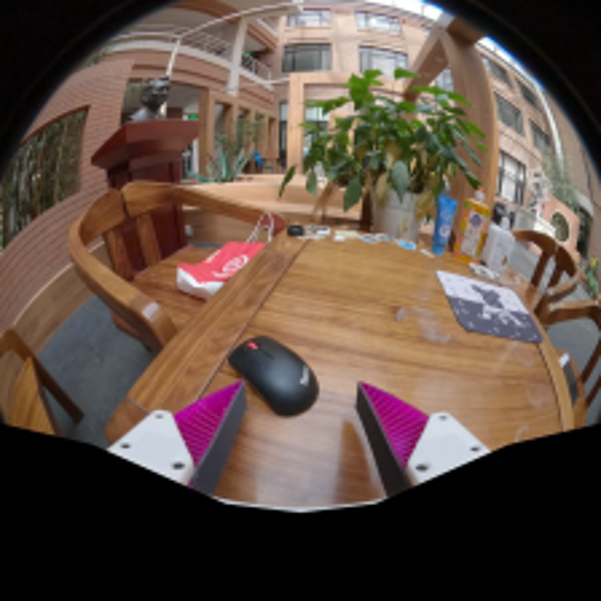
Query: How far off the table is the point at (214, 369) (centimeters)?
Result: 0.0 centimeters
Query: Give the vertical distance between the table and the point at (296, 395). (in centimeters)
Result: 1.7 centimeters
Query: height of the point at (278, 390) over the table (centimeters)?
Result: 1.9 centimeters
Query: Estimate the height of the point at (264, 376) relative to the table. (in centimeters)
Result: 2.0 centimeters
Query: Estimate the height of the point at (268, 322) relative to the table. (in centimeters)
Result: 0.0 centimeters
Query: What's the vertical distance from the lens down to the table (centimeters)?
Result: 20.0 centimeters
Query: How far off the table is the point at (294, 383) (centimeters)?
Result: 2.1 centimeters
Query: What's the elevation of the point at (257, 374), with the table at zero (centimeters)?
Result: 1.9 centimeters
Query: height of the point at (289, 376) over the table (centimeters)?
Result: 2.3 centimeters
